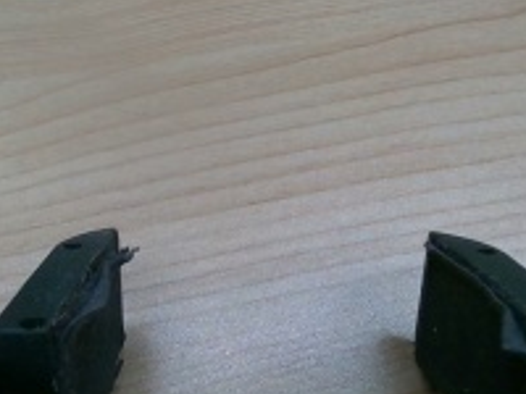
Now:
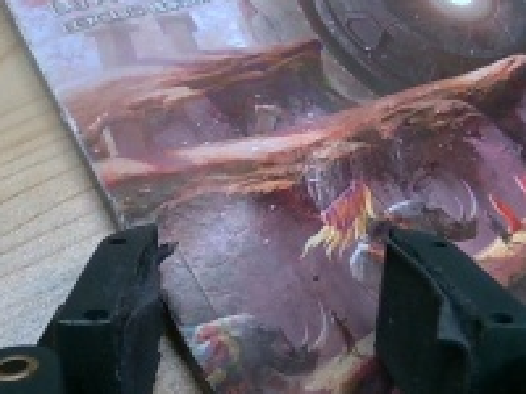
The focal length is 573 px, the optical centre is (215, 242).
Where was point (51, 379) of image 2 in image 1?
on the gripper
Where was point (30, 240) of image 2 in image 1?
out of view
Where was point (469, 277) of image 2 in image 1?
on the gripper
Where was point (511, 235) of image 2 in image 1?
out of view
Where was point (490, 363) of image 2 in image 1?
on the gripper
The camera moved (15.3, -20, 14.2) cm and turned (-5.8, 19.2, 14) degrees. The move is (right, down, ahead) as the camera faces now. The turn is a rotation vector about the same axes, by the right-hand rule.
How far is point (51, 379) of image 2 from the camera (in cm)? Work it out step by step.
Same point in image 1: it moves with the camera, so can't triangulate
Depth by eye ≈ 6.4 cm
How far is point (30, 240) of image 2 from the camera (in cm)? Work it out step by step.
Same point in image 1: out of view, so can't triangulate
Depth by eye ≈ 11.6 cm
